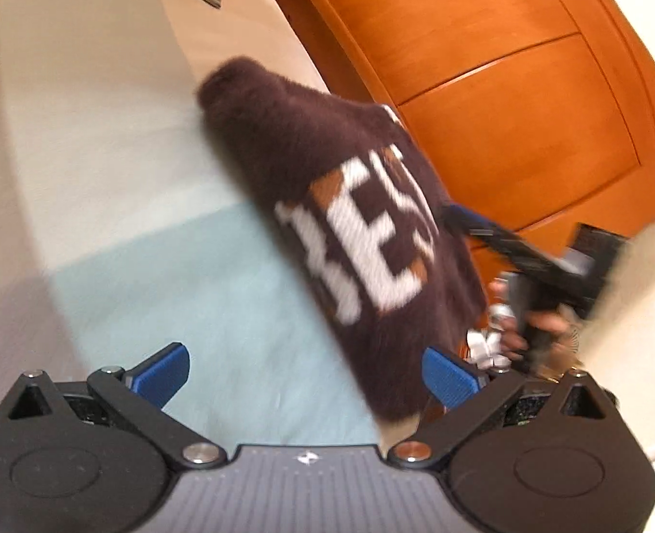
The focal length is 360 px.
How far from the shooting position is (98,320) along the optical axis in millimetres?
147

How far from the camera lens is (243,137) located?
23.9 cm

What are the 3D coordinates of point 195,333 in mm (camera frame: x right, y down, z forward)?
(-76, 40, 195)

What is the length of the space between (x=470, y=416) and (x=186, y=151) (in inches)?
9.61

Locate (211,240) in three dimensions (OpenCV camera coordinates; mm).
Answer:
(-78, -18, 232)

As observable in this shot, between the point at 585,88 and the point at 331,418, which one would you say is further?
the point at 585,88

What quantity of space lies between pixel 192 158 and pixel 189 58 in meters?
0.12

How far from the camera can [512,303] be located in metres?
0.30

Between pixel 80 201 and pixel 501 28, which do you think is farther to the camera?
pixel 501 28

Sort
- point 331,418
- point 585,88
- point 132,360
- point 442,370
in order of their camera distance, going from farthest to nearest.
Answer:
point 585,88 > point 331,418 > point 132,360 > point 442,370

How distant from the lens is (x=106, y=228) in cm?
16.7

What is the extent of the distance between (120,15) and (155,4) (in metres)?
0.06

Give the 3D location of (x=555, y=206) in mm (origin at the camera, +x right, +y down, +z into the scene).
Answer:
(384, -97, 505)

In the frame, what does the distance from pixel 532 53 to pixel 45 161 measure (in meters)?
0.65

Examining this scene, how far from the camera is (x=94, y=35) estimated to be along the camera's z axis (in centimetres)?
18.3

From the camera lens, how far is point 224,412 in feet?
0.63

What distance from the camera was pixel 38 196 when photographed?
134 millimetres

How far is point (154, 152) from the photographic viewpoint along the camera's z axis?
0.693 ft

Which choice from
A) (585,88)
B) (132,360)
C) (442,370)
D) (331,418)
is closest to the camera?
(442,370)

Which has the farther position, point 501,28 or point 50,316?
point 501,28

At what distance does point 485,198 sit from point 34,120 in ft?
1.92

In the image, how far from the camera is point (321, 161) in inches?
9.61

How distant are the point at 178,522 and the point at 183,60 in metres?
0.33
